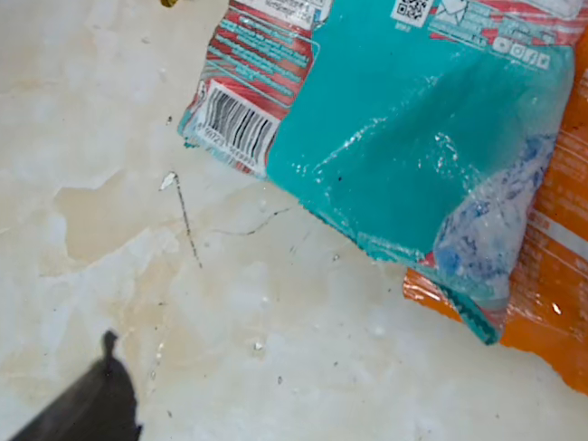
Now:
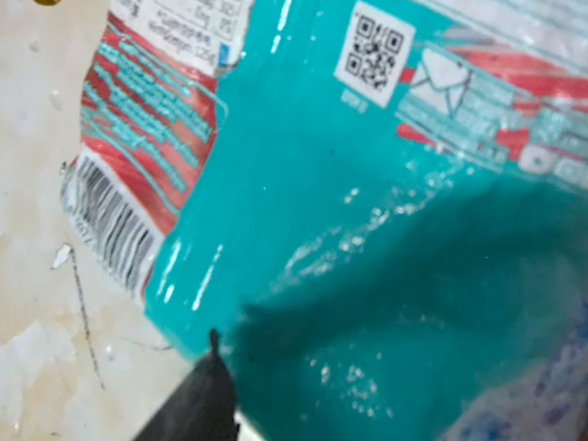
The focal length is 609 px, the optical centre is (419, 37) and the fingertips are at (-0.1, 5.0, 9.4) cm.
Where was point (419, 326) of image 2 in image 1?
[440, 147]
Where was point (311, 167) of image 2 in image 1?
[376, 67]
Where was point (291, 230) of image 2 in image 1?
[363, 102]
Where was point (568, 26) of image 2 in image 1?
out of view
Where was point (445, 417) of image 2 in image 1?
[453, 200]
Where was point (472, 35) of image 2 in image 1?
out of view
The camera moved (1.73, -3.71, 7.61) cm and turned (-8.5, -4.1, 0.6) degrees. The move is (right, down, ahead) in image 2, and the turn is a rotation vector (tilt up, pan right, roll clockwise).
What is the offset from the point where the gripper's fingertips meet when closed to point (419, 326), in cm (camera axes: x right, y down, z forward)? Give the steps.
Same point in image 1: (440, 147)
Lens distortion: small
With the camera's turn undone = (440, 147) rotated by (8.5, 4.1, -0.6) degrees = (484, 55)
Shift in y = 55 - 326 = -271 px
Pixels from centre = 55 - 37 = 18 px
Depth = (focal length * move down - pixels from centre * move ahead) / shift = (609 * (-3.71) - 18 * 7.61) / (-271) = (-2259.39 - 136.98) / (-271) = -2396.37 / (-271) = 8.8 cm
Right of the camera ≈ 0.0 cm
Down from the camera ≈ 3.9 cm
From the fingertips = (right, down, depth) - fingertips = (0.0, 3.9, 8.8) - (-0.1, 5.0, 9.4) = (0.1, -1.1, -0.6) cm
If I closed now, would that point be between the fingertips? maybe
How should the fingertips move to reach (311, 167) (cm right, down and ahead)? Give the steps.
Same point in image 1: (376, 67)
Lens distortion: small
With the camera's turn undone = (376, 67) rotated by (8.5, 4.1, -0.6) degrees = (419, -23)
Shift in y = -23 - 167 = -190 px
Pixels from centre = -23 - 37 = -60 px
Depth = (focal length * move down - pixels from centre * move ahead) / shift = (609 * (-3.71) - (-60) * 7.61) / (-190) = (-2259.39 - (-456.6)) / (-190) = -1802.79 / (-190) = 9.5 cm
Right of the camera = (x - centre x) * depth / focal length = (311 - 419) * 9.5 / 609 = -1.7 cm
Down from the camera = (y - centre y) * depth / focal length = (167 - 37) * 9.5 / 609 = 2.0 cm
From the fingertips = (right, down, depth) - fingertips = (-1.7, 2.0, 9.5) - (-0.1, 5.0, 9.4) = (-1.6, -3.0, 0.1) cm
If I closed now, would that point be between the fingertips? no
